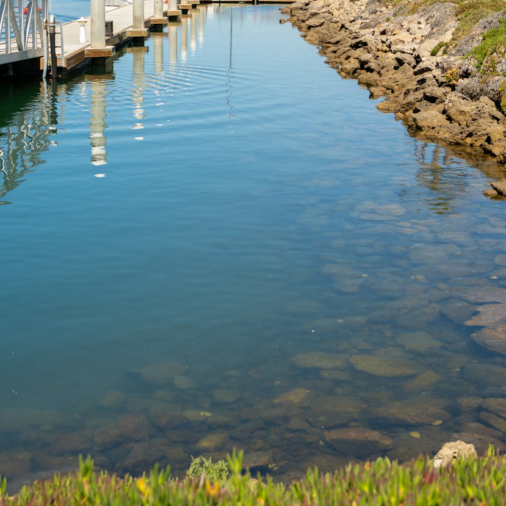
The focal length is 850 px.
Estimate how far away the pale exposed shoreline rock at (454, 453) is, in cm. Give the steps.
Endpoints: (431, 460), (474, 446)
True span ≈ 30.8 cm
Apparent span = sqrt((474 - 431)^2 + (460 - 446)^2) = 45 px
Distance from the camera = focal length * true span / apparent span = 850 * 30.8 / 45 = 581.8 cm
